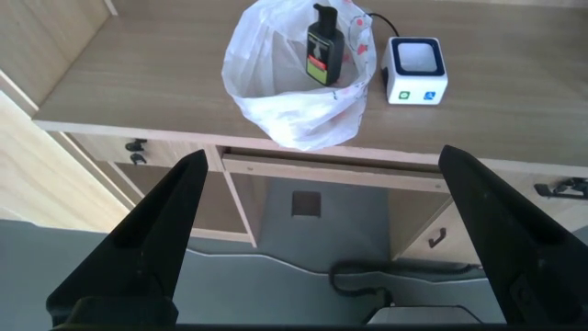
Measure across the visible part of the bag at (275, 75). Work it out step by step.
Physical size ≈ 25.8 cm
Edges: (222, 75), (372, 75)
Size in the image = 372 - 222 = 150 px
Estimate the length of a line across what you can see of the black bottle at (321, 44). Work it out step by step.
Physical size ≈ 6.2 cm
Edges: (308, 44), (343, 46)
Size in the image = sqrt((343 - 308)^2 + (46 - 44)^2) = 35 px
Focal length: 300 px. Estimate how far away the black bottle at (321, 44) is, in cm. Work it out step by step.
Distance = focal length * physical size / size in the image = 300 * 6.2 / 35 = 53.1 cm
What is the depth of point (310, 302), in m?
1.040
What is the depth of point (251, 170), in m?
0.625
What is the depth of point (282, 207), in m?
1.216
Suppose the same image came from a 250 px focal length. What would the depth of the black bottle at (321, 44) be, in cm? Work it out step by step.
Distance = focal length * physical size / size in the image = 250 * 6.2 / 35 = 44.3 cm
